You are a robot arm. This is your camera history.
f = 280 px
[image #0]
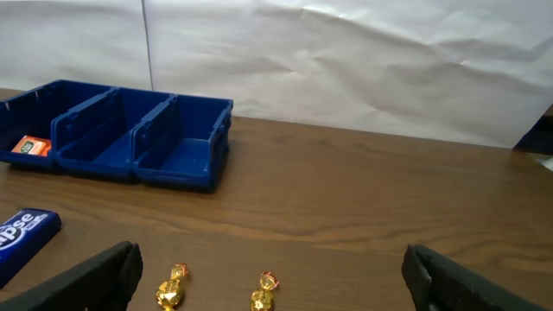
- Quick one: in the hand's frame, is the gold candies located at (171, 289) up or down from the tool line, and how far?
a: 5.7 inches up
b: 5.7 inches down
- b
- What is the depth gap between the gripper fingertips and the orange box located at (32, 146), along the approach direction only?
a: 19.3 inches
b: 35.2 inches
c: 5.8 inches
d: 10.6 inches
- d
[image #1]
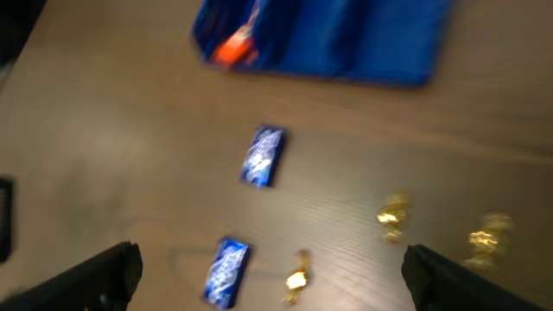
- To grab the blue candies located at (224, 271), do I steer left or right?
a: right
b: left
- b
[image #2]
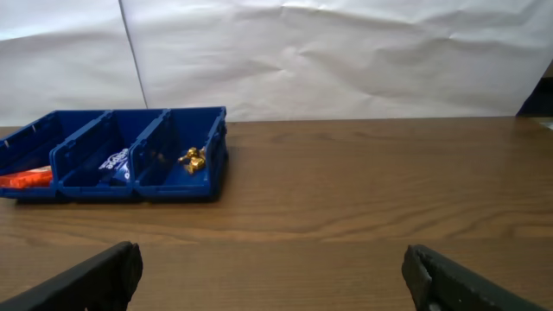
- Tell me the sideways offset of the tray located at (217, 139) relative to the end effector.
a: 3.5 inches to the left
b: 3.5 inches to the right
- a
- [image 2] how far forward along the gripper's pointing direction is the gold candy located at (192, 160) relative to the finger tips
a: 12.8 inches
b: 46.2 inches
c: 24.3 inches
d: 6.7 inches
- a
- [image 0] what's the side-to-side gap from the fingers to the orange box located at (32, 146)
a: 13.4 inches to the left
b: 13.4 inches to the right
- a
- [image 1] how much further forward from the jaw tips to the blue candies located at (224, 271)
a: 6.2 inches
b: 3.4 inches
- a
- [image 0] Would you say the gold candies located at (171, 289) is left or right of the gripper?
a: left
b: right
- a
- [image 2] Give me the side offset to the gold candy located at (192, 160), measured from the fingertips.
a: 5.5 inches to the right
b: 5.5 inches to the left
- b
